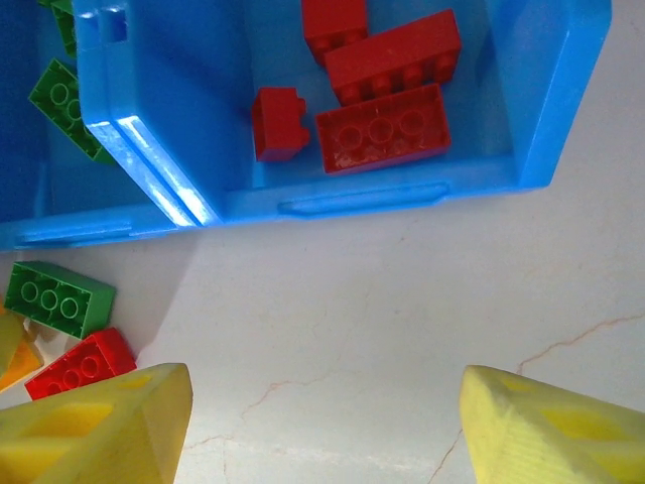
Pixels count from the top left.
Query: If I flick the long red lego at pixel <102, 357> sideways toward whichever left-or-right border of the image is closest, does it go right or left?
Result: Left.
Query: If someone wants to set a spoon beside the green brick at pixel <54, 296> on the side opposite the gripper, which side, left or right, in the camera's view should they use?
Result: Left.
